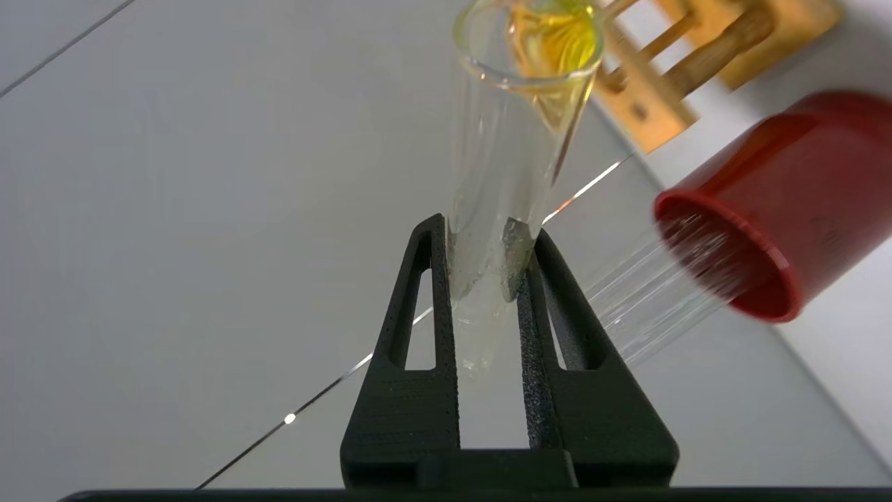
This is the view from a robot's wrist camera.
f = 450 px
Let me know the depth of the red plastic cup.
7.5 inches
